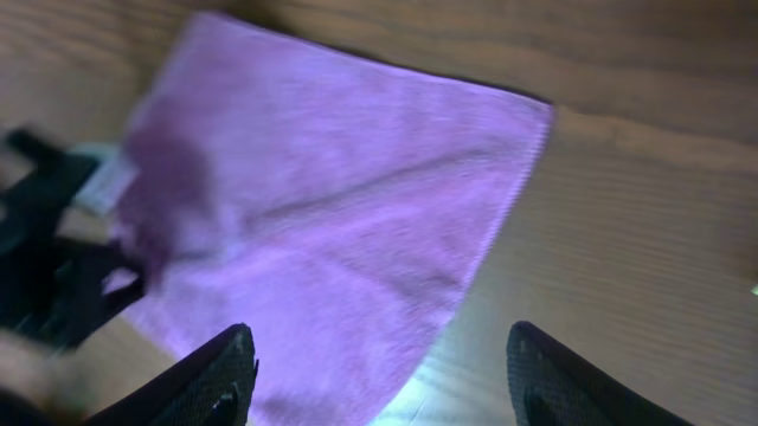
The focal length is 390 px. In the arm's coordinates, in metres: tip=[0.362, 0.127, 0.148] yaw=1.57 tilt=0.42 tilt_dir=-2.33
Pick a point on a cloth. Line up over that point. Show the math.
Cloth: pixel (335, 165)
Where the gripper would land: (453, 233)
Offset right in the picture ≈ -0.078 m
Offset up in the picture ≈ 0.042 m
Picture right, in the arm's axes = (cos(yaw), sin(yaw)) = (cos(1.57), sin(1.57)) = (0.001, 1.000)
Picture up, in the arm's axes = (-sin(yaw), cos(yaw)) = (-1.000, 0.001)
Move = offset right × picture right + offset up × picture up = -0.078 × (0.001, 1.000) + 0.042 × (-1.000, 0.001) = (-0.042, -0.078) m
Target = tip + move = (0.362, 0.127) + (-0.042, -0.078) = (0.320, 0.049) m
Length of the move = √((-0.042)² + (-0.078)²) = 0.089 m
Lined up already (within 0.02 m)? 0.089 ≥ 0.02, so no
